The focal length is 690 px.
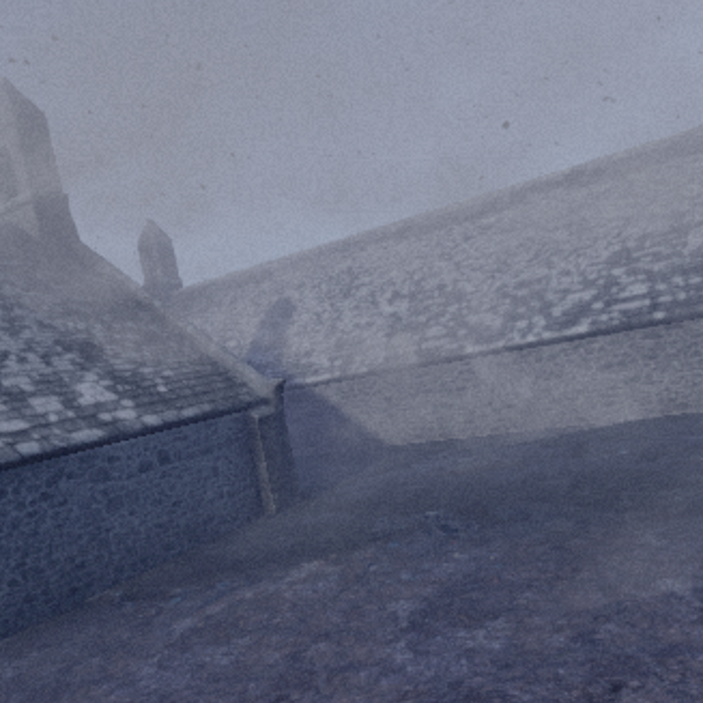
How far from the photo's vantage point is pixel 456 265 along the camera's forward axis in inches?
1112

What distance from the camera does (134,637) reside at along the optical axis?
947 centimetres

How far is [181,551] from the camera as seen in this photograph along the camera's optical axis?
14.2 metres

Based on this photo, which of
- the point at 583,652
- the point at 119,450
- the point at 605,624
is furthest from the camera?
the point at 119,450

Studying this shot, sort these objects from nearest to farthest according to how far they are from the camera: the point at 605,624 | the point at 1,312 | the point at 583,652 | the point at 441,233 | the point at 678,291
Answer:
1. the point at 583,652
2. the point at 605,624
3. the point at 1,312
4. the point at 678,291
5. the point at 441,233

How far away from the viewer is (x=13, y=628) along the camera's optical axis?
10.5m

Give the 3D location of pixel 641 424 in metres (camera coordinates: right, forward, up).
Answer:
(8.34, 20.83, -2.26)

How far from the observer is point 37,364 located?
1391cm

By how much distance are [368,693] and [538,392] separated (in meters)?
17.8

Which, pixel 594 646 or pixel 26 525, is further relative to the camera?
pixel 26 525

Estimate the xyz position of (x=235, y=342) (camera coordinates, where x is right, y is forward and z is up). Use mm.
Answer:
(-5498, 31995, 279)

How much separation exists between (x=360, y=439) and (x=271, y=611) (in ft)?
55.8

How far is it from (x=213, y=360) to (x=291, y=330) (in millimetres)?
12441

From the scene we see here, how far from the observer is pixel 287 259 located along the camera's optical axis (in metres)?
35.1

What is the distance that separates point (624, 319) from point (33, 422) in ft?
56.9

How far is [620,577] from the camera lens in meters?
8.99

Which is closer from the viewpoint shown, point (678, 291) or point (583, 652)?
point (583, 652)

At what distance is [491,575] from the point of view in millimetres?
9829

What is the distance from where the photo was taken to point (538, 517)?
495 inches

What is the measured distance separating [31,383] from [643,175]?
22.5 m

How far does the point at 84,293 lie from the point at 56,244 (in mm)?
2880

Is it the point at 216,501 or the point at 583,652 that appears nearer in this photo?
the point at 583,652

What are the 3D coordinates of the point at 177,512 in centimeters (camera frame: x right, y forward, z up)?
(-381, 1435, -353)
